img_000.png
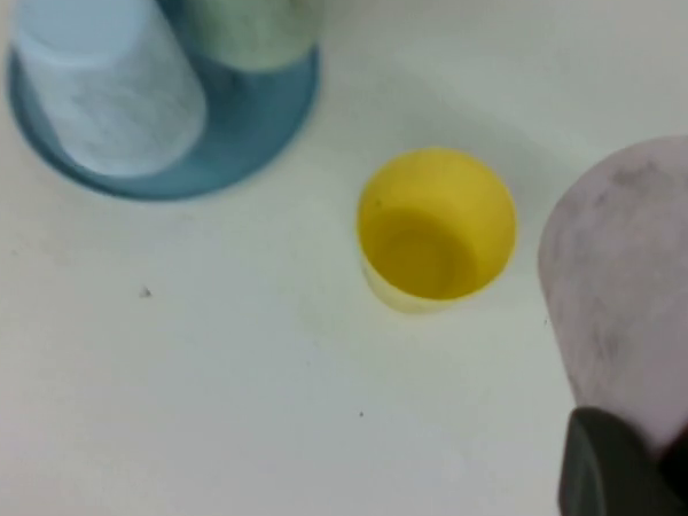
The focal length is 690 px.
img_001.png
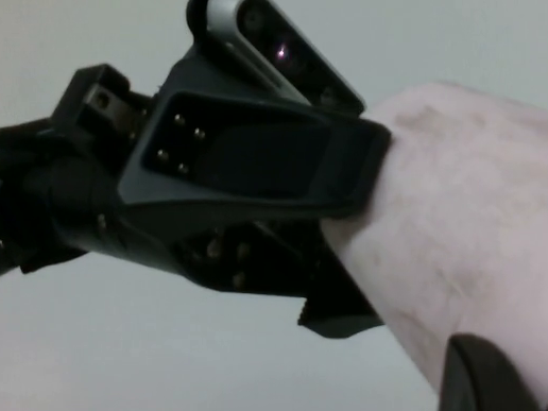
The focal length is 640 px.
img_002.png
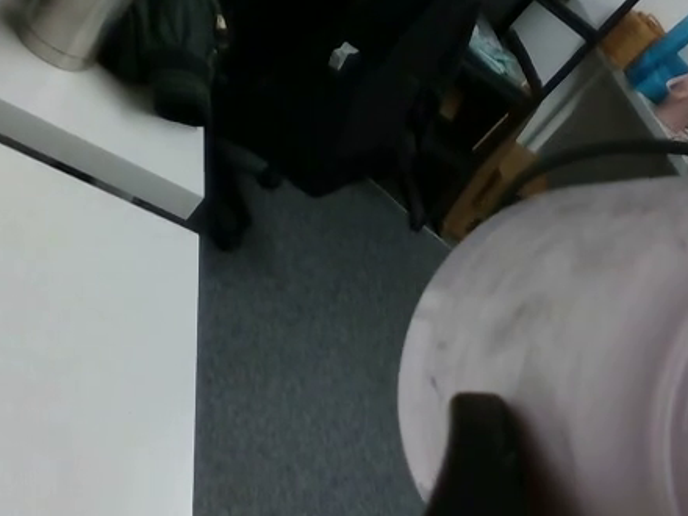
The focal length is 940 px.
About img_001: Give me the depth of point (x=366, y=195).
Maybe 15.4cm.

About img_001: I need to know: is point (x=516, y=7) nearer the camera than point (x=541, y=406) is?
no

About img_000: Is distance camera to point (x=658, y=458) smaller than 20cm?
yes

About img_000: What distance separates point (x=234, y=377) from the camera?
That's 39.0cm.

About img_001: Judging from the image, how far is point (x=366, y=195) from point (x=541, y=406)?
Around 6.2cm, point to point.

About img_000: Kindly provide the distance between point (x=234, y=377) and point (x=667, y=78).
Straight line: 34.5cm.

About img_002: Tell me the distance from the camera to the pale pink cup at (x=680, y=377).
I'd say 9.2cm.

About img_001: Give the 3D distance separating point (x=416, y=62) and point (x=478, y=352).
It comes to 55.5cm.

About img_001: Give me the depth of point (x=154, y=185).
It's roughly 17.9cm from the lens.

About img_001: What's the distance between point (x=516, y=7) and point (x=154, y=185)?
About 54.7cm.

